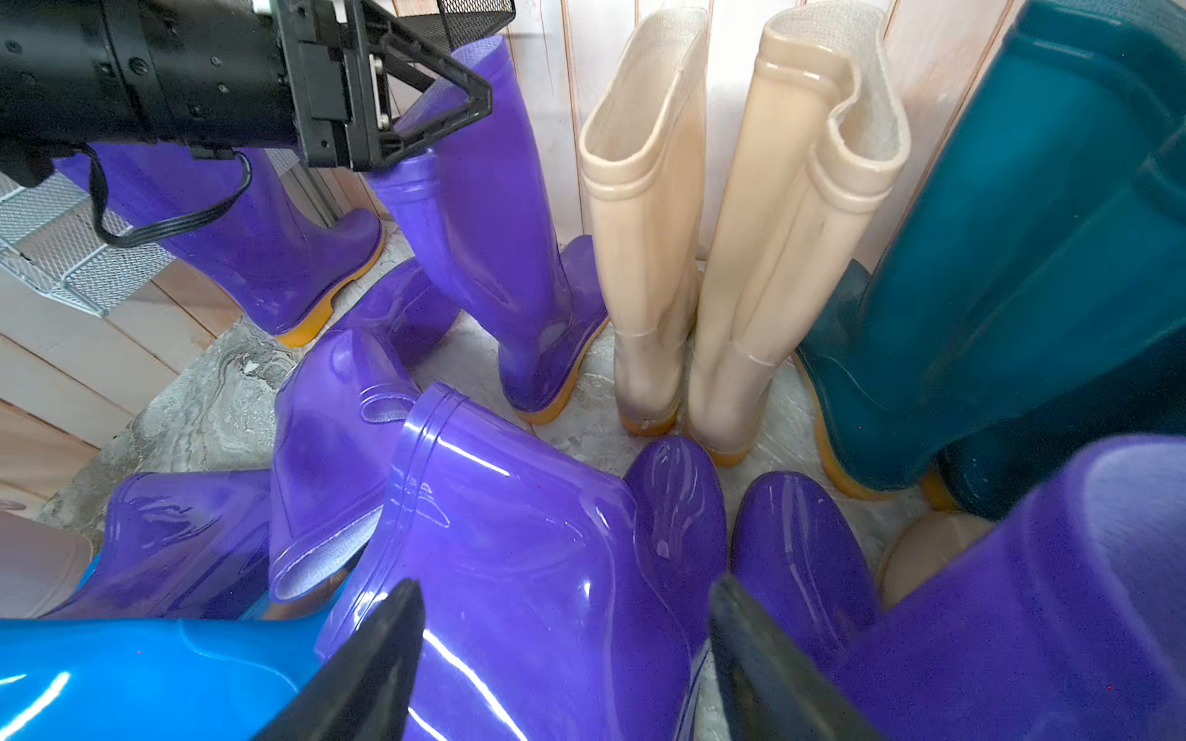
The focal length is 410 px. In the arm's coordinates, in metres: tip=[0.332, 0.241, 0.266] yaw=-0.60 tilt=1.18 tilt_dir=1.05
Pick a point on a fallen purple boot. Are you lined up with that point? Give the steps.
Fallen purple boot: pixel (513, 545)
Where the gripper would land if lowered straight down: (619, 674)
Offset right in the image: about -0.046 m
Offset up in the image: about 0.046 m
Image right, in the arm's axes = (cos(yaw), sin(yaw)) = (cos(-0.60), sin(-0.60)) = (0.825, -0.565)
Image up, in the arm's axes = (-sin(yaw), cos(yaw)) = (0.565, 0.825)
Move = offset right * image right + offset up * image up = -0.046 * (0.825, -0.565) + 0.046 * (0.565, 0.825) = (-0.012, 0.064) m
New position = tip + move = (0.332, 0.241) + (-0.012, 0.064) = (0.320, 0.305) m
Length of the move = sqrt((-0.012)^2 + 0.064^2) = 0.065 m
Lined up (within 0.02 m)? 0.065 >= 0.02, so no
